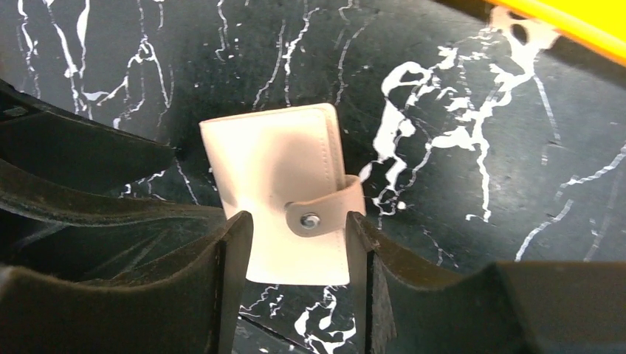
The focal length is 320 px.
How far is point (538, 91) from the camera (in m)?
0.137
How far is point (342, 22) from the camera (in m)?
0.150
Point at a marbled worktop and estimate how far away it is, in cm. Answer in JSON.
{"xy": [458, 110], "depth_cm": 15.0}
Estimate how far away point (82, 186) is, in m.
0.174
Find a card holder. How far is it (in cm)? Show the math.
Position in the image: (284, 192)
Endpoints: (266, 110), (319, 285)
Apparent size = √((319 - 266)² + (285 - 110)²) = 183 px
True size ≈ 10.5 cm
Distance = focal length × true size / apparent size = 320 × 10.5 / 183 = 18.4 cm
